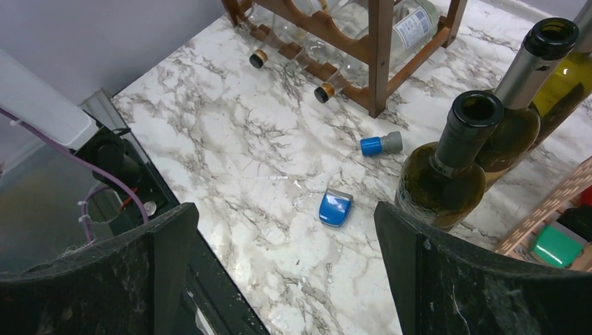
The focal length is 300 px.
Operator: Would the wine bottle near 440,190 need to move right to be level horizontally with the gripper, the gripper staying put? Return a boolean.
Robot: false
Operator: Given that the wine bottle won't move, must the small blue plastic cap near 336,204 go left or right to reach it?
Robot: right
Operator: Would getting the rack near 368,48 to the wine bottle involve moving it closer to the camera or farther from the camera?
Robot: closer
